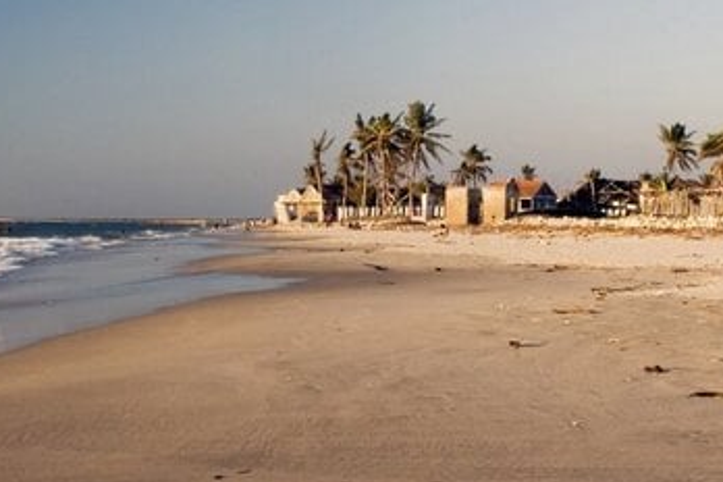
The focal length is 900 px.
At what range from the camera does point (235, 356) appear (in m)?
10.0

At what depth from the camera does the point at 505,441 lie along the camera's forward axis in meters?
5.99

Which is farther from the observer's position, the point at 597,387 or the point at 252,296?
the point at 252,296

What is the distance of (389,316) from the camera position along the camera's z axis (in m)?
13.6

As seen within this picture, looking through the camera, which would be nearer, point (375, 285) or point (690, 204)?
point (375, 285)

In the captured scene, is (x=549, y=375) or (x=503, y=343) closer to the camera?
(x=549, y=375)

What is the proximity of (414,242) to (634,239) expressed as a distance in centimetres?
1290

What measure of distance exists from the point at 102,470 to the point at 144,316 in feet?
35.8

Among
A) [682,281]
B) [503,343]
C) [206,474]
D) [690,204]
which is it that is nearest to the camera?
[206,474]

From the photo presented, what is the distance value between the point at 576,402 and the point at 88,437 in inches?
145

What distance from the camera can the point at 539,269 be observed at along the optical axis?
26.1m

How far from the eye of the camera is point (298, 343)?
10.9 meters

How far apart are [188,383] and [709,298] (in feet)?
31.7

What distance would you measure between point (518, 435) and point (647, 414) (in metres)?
1.18

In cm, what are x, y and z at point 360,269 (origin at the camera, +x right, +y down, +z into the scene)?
(-6, 91, 2962)

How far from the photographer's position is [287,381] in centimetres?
832

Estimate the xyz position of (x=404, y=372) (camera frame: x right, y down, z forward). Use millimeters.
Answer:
(384, 1226, 8568)

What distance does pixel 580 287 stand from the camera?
61.3 feet

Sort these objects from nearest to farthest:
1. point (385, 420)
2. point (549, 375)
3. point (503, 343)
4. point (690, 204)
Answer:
point (385, 420) < point (549, 375) < point (503, 343) < point (690, 204)

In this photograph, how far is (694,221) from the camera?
5345 centimetres

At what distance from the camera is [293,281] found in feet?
81.3

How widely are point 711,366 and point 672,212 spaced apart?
2653 inches

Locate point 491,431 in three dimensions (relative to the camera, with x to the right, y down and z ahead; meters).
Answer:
(0.86, 1.28, 6.28)
